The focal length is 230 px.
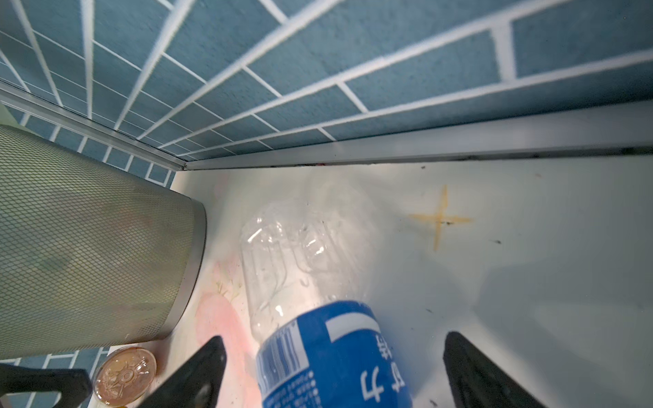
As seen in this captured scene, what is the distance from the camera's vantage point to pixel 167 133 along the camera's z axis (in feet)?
1.424

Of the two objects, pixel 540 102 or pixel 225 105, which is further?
pixel 225 105

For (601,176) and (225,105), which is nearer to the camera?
(601,176)

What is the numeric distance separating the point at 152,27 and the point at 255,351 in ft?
0.818

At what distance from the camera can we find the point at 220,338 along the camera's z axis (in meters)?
0.092

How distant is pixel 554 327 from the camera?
88 mm

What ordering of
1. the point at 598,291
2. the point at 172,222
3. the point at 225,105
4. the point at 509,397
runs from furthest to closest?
the point at 172,222 → the point at 225,105 → the point at 598,291 → the point at 509,397

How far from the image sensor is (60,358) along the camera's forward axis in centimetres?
51.4

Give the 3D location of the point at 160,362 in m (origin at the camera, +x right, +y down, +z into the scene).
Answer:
(-0.231, 0.207, 0.320)

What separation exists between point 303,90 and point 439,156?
11.5 cm

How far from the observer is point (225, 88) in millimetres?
225

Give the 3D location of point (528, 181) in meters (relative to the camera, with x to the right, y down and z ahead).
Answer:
(0.098, -0.011, 0.111)

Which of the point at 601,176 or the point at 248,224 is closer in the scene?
the point at 601,176

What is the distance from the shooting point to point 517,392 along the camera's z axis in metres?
0.062

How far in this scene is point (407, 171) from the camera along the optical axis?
0.515ft

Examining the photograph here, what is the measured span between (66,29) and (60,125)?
0.400 meters

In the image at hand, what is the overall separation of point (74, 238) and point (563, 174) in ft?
1.275

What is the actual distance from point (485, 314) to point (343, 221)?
0.103m

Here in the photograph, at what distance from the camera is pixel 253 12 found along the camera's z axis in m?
0.137

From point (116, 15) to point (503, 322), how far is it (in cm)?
29.9

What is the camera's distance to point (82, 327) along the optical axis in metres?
0.255

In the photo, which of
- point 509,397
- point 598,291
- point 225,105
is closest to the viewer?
point 509,397

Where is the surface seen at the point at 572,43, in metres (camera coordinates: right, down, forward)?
(0.106, -0.065, 0.100)
